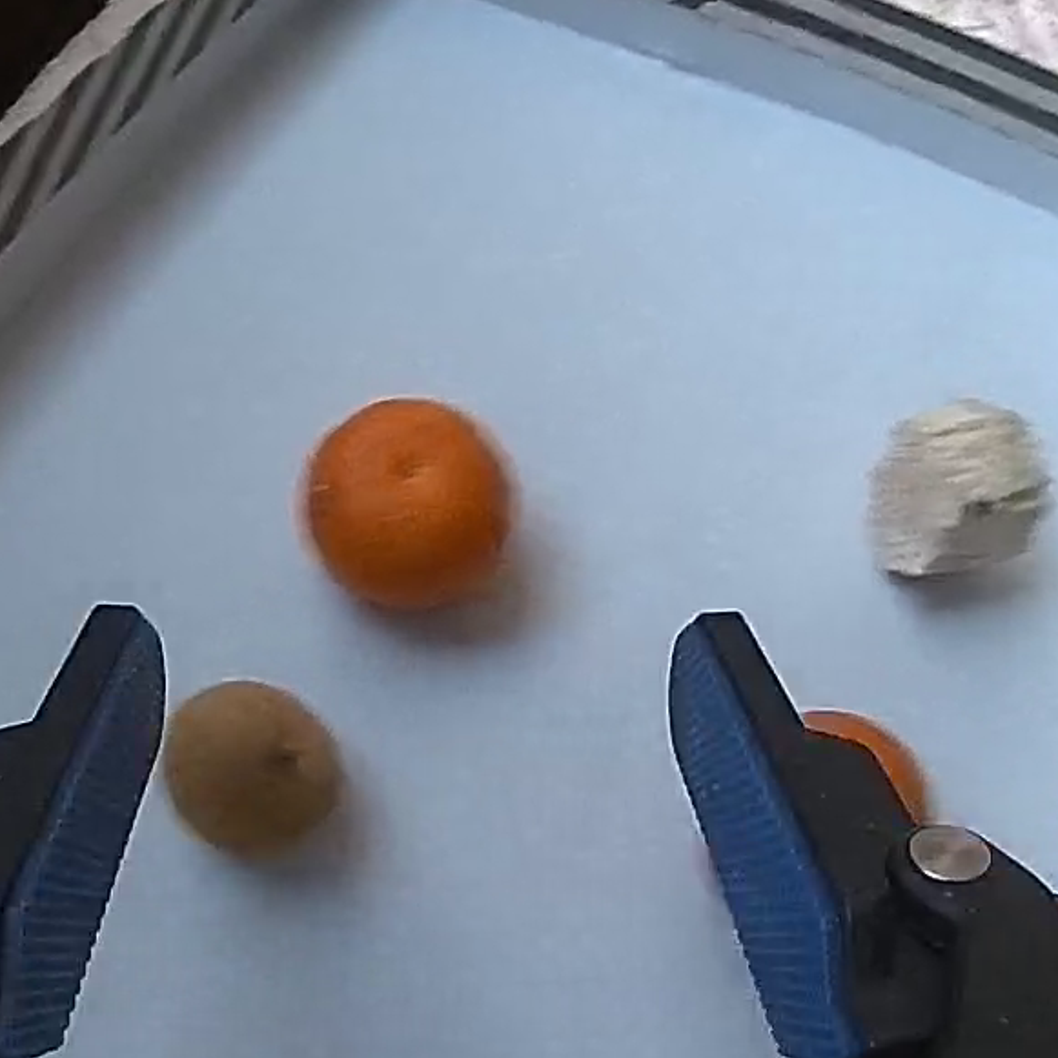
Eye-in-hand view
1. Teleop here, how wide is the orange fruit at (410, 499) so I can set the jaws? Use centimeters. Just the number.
3.1
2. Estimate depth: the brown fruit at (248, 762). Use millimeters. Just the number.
137
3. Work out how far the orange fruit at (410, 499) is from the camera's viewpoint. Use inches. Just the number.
6.2
